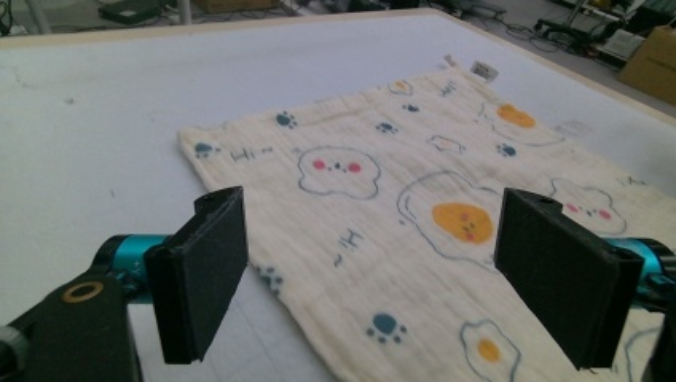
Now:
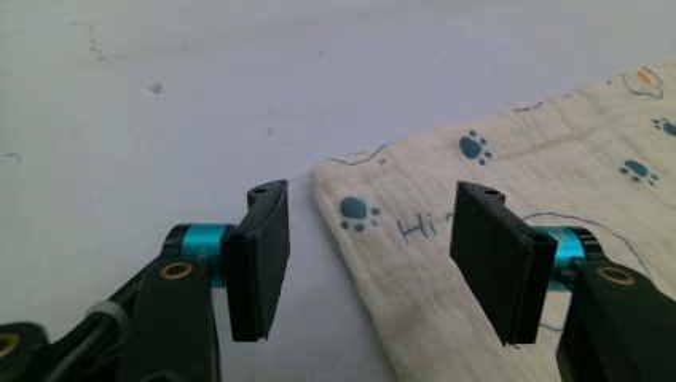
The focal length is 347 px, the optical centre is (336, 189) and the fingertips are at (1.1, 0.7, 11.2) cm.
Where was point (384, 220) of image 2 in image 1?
[222, 152]
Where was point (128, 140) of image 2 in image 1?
[49, 128]
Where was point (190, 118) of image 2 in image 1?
[96, 115]
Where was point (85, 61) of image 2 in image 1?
[11, 88]
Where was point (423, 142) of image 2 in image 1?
[252, 118]
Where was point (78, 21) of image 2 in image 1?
[5, 65]
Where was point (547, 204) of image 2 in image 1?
[327, 143]
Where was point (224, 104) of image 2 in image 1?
[120, 108]
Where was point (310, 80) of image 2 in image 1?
[182, 92]
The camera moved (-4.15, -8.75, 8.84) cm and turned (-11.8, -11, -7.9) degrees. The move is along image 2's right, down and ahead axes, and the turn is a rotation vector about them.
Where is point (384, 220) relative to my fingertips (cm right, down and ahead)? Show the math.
Match in image 1: (222, 152)
Lens distortion: small
With the camera's turn undone = (222, 152) rotated by (11.8, 11, 7.9) degrees = (300, 69)
Parallax in y = 69 - 220 = -151 px
Pixels from centre = 69 - 189 = -120 px
Depth = (focal length * move down - pixels from centre * move ahead) / parallax = (347 * (-8.75) - (-120) * 8.84) / (-151) = (-3036.25 - (-1060.8)) / (-151) = -1975.45 / (-151) = 13.1 cm
Right of the camera = (x - centre x) * depth / focal length = (384 - 336) * 13.1 / 347 = 1.8 cm
Down from the camera = (y - centre y) * depth / focal length = (220 - 189) * 13.1 / 347 = 1.2 cm
From the fingertips = (right, down, depth) - fingertips = (1.8, 1.2, 13.1) - (1.1, 0.7, 11.2) = (0.7, 0.5, 1.9) cm
Between the fingers? no
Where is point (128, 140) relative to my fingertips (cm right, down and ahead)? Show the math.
Match in image 1: (49, 128)
Lens distortion: small
With the camera's turn undone = (49, 128) rotated by (11.8, 11, 7.9) degrees = (147, 30)
Parallax in y = 30 - 140 = -110 px
Pixels from centre = 30 - 189 = -159 px
Depth = (focal length * move down - pixels from centre * move ahead) / parallax = (347 * (-8.75) - (-159) * 8.84) / (-110) = (-3036.25 - (-1405.56)) / (-110) = -1630.69 / (-110) = 14.8 cm
Right of the camera = (x - centre x) * depth / focal length = (128 - 336) * 14.8 / 347 = -8.9 cm
Down from the camera = (y - centre y) * depth / focal length = (140 - 189) * 14.8 / 347 = -2.1 cm
From the fingertips = (right, down, depth) - fingertips = (-8.9, -2.1, 14.8) - (1.1, 0.7, 11.2) = (-10.0, -2.8, 3.6) cm
Between the fingers? no
